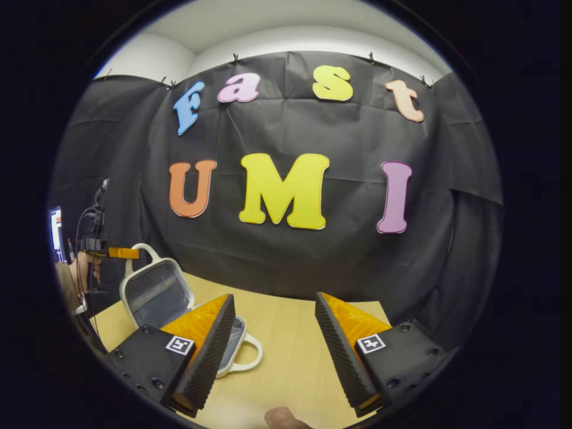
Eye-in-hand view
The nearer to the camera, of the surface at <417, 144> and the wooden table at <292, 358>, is the wooden table at <292, 358>.
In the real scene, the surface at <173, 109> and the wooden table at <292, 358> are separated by 61.6 inches, point to point.
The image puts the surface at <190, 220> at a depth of 35.5 inches.
